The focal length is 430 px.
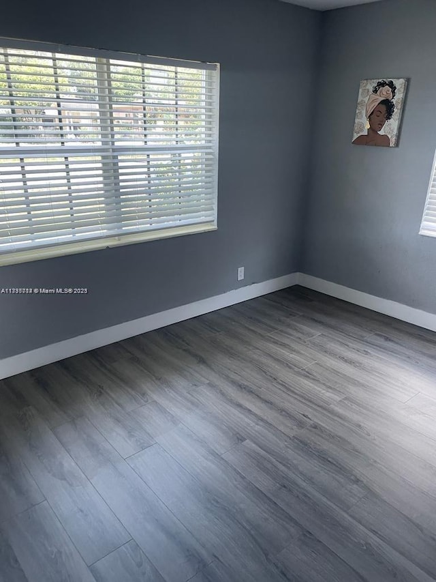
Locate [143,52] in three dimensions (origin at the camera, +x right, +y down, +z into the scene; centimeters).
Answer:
(-48, -153, 279)

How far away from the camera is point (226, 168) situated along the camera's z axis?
138 inches

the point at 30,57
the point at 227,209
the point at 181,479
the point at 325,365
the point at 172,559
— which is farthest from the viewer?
the point at 227,209

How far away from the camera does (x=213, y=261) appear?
12.1 feet

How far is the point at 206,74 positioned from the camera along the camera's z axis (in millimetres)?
3223

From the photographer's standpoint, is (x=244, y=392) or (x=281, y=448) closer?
(x=281, y=448)

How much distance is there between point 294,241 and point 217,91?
1.67 meters

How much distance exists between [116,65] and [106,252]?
1.19 m

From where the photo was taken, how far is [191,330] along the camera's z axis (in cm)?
346

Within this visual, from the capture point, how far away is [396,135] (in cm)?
345

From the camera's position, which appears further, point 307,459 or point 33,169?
point 33,169

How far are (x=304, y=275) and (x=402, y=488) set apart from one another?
270 centimetres

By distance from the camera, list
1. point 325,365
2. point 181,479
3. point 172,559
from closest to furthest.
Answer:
point 172,559 → point 181,479 → point 325,365

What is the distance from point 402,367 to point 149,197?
84.7 inches

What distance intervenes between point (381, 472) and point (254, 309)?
2.00m

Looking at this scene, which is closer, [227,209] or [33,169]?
[33,169]

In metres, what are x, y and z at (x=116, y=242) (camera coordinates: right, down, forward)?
(-0.72, -0.34, 3.06)

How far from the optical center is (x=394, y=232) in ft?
12.0

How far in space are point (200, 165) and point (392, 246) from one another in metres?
1.76

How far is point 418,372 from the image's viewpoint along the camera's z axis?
9.73ft

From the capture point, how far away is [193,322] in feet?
11.8

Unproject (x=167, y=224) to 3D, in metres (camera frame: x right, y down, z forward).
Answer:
(-0.39, -0.50, 3.31)

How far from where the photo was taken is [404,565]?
5.46ft
